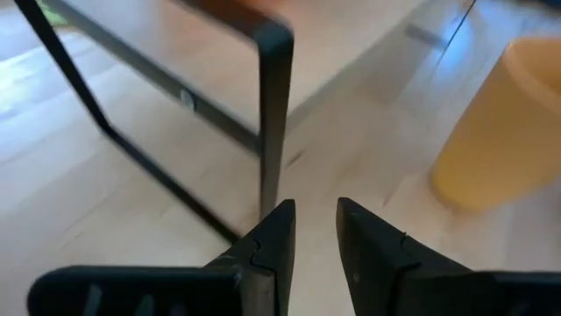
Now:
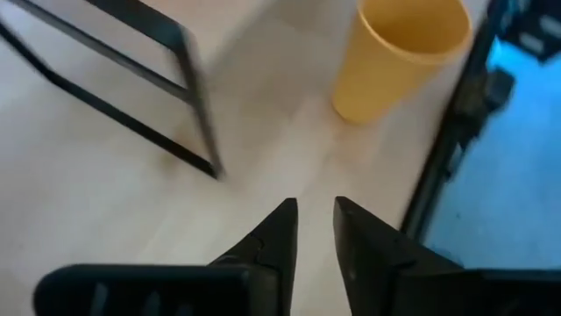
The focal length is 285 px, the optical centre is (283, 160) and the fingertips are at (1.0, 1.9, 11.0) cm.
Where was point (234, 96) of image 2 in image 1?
[316, 169]
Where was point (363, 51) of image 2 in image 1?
[498, 104]
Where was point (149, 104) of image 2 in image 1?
[215, 174]
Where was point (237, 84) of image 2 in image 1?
[318, 156]
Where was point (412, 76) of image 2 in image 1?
out of view
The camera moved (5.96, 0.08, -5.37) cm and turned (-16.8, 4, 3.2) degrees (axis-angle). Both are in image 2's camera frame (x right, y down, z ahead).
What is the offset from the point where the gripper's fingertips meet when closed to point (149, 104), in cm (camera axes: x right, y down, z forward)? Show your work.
Match in image 1: (215, 174)
Lens distortion: small
Without the rotation = (215, 174) rotated by (16.8, -4, -3.2) degrees = (190, 93)
Disparity in x = 190 - 149 = 41 px
Pixels from centre = 190 - 283 = -93 px
Depth = (focal length × move right - pixels from centre × move ahead) / disparity = (285 × 5.96 - (-93) × (-5.37)) / 41 = (1698.6 - 499.41) / 41 = 1199.19 / 41 = 29.2 cm
Right of the camera = (x - centre x) × depth / focal length = (149 - 283) × 29.2 / 285 = -13.7 cm
Down from the camera = (y - centre y) × depth / focal length = (104 - 160) × 29.2 / 285 = -5.7 cm
Offset = (right, down, depth) - fingertips = (-13.7, -5.7, 29.2) - (1.0, 1.9, 11.0) = (-14.7, -7.6, 18.2) cm
Would the fingertips close on that exact spot? no
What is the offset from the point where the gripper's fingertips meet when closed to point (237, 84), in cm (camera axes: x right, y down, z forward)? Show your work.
Match in image 1: (318, 156)
Lens distortion: small
Without the rotation = (318, 156) rotated by (16.8, -4, -3.2) degrees = (296, 68)
Disparity in x = 296 - 237 = 59 px
Pixels from centre = 296 - 283 = 13 px
Depth = (focal length × move right - pixels from centre × move ahead) / disparity = (285 × 5.96 - 13 × (-5.37)) / 59 = (1698.6 - (-69.81)) / 59 = 1768.41 / 59 = 30.0 cm
Right of the camera = (x - centre x) × depth / focal length = (237 - 283) × 30.0 / 285 = -4.8 cm
Down from the camera = (y - centre y) × depth / focal length = (84 - 160) × 30.0 / 285 = -8.0 cm
Offset = (right, down, depth) - fingertips = (-4.8, -8.0, 30.0) - (1.0, 1.9, 11.0) = (-5.8, -9.9, 19.0) cm
Would the fingertips close on that exact spot? no
